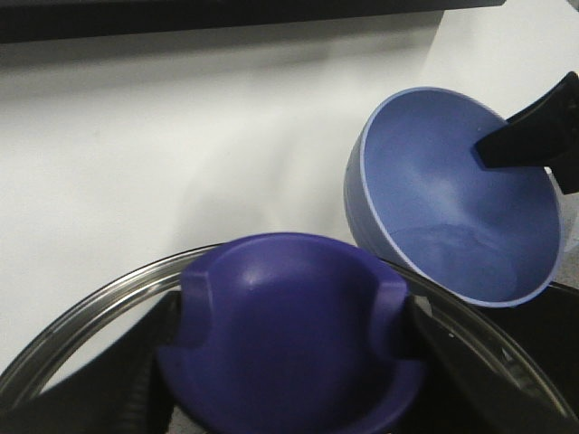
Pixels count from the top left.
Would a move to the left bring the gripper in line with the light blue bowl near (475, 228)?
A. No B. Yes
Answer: A. No
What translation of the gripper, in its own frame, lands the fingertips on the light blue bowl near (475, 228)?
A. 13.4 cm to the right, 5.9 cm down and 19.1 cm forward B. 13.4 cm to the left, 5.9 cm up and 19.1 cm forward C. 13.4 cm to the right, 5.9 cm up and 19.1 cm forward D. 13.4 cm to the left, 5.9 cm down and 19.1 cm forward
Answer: A. 13.4 cm to the right, 5.9 cm down and 19.1 cm forward
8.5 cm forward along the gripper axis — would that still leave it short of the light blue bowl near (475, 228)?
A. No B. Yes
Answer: B. Yes
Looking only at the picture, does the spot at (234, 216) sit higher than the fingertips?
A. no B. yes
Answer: B. yes
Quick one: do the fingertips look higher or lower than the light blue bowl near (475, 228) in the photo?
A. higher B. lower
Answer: B. lower
